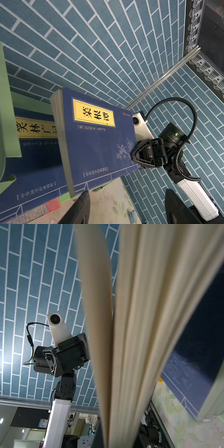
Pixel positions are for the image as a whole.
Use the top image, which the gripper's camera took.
A string stretched from the surface at <158, 51> to the surface at <148, 35> would measure 14.7 cm.
The Euclidean distance from the surface at <157, 59> to the held book seen at <96, 139> measures 70.8 cm.
In this photo, of the held book seen at <96, 139> and the surface at <157, 59>, the more distant one is the surface at <157, 59>.
